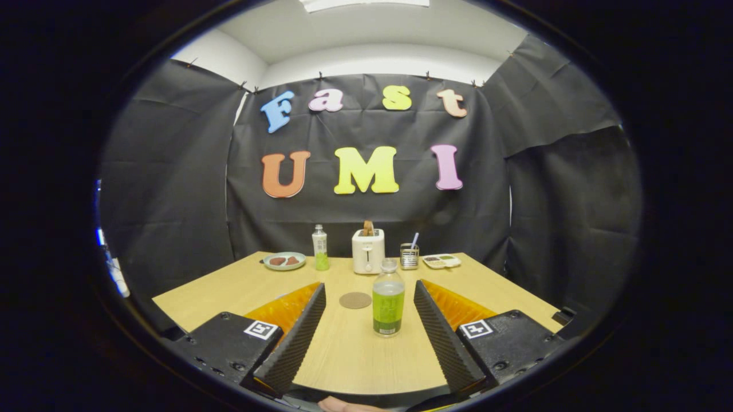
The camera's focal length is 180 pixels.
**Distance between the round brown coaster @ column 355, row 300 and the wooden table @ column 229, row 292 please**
It comes to 412 mm.

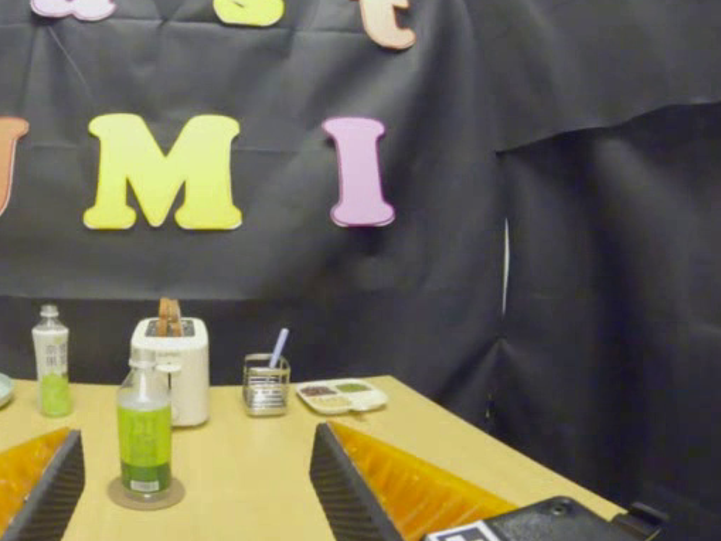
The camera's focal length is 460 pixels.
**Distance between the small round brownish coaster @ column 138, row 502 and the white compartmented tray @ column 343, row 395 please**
It comes to 462 mm.

